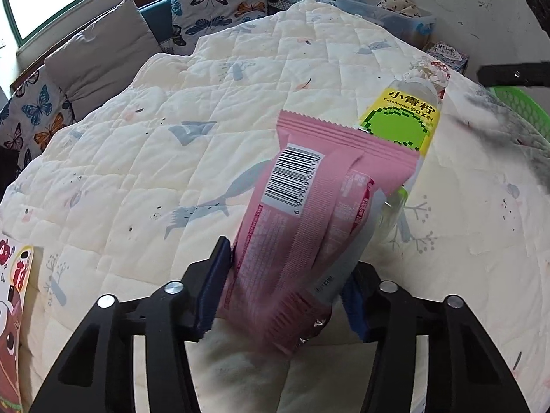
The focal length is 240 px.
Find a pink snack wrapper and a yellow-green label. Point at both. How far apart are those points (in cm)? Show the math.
Pink snack wrapper: at (311, 213), depth ≈ 9.7 cm
Yellow-green label: at (404, 120), depth ≈ 14.3 cm
Gap in the image plane ≈ 9.1 cm
Depth gap = 14.3 − 9.7 = 4.6 cm
Straight-line distance = √(gap in the image plane² + depth gap²) = √(9.1² + 4.6²) = 10.2 cm
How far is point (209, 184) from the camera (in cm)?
18.2
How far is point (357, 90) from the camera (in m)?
0.241
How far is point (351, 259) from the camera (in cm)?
9.1
